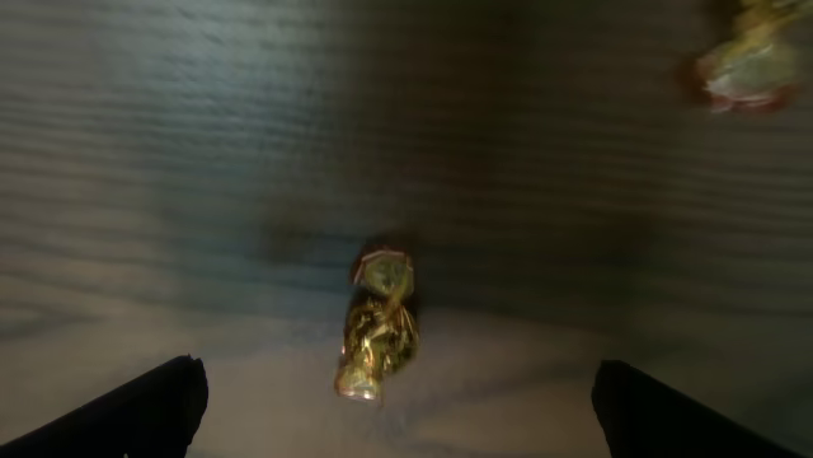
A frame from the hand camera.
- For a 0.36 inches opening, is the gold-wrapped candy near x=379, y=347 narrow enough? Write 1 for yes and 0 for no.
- 0
